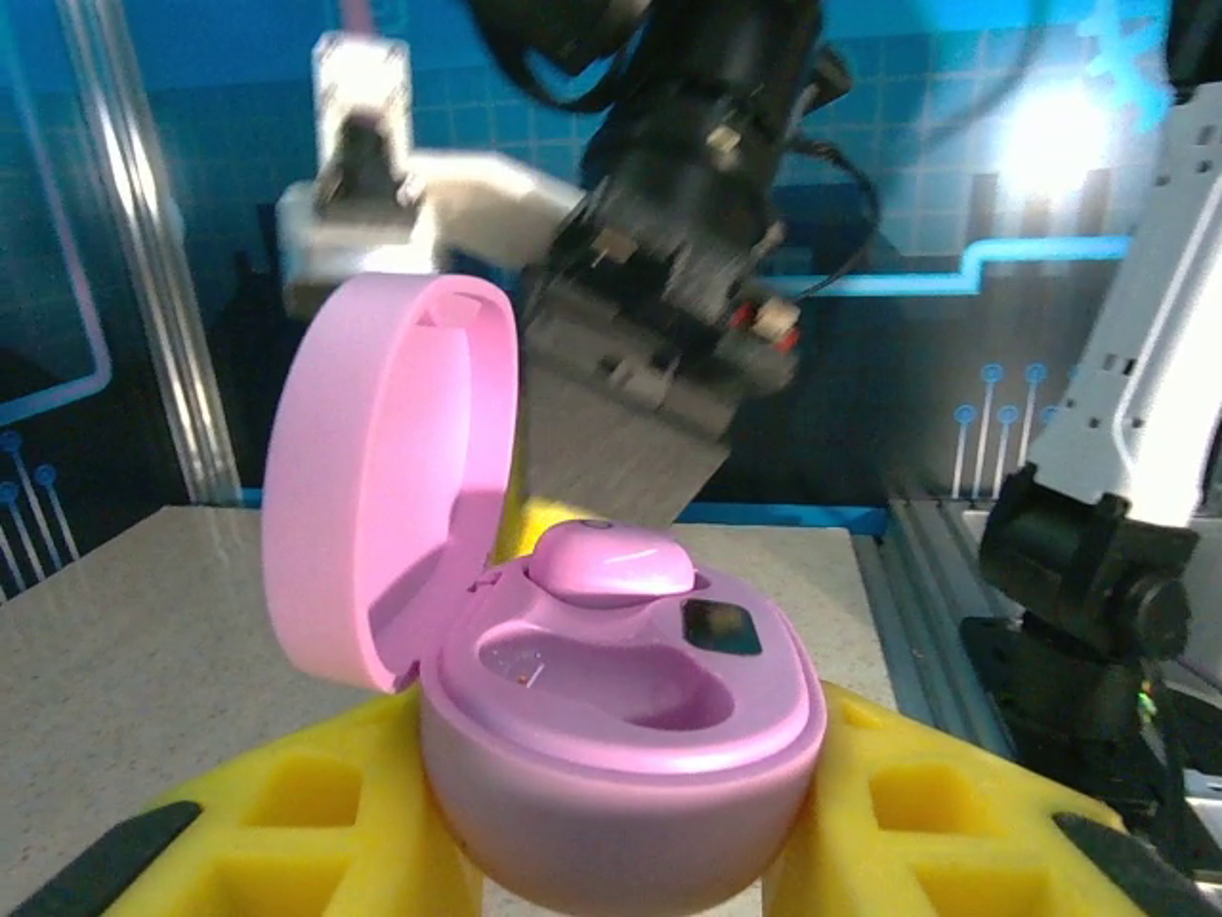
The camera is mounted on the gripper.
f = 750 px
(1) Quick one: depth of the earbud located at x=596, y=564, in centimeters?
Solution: Approx. 8.6 centimeters
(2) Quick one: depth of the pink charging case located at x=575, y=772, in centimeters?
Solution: Approx. 5.5 centimeters
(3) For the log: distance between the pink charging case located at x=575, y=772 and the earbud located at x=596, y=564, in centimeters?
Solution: Approx. 3.3 centimeters
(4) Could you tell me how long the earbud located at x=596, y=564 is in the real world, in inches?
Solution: Approx. 0.8 inches
